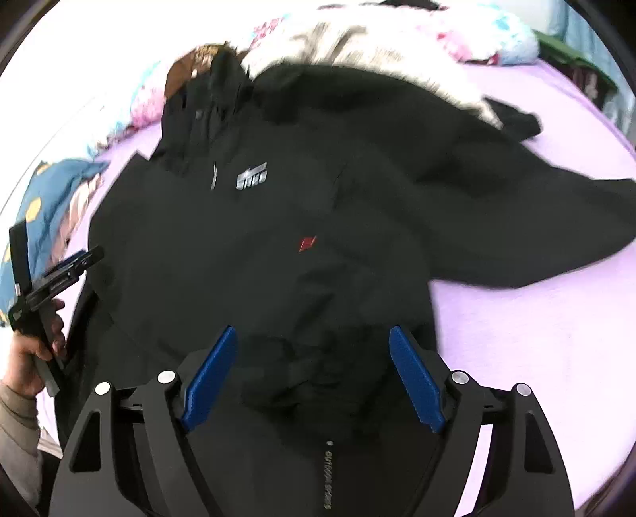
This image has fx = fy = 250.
Question: Locate a red tag and estimate the distance from the camera (centimeters).
Answer: (307,243), 20.4 cm

Question: depth from camera for pixel (243,150)
Tell me briefly.
Answer: Estimated at 31.6 cm.

Question: Where in the image can you see the jacket?
Answer: (318,222)

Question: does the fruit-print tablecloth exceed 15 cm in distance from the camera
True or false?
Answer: I can't spot any fruit-print tablecloth.

Question: Depth to pixel (332,383), please. Tell me briefly.
Answer: Around 15.5 cm.

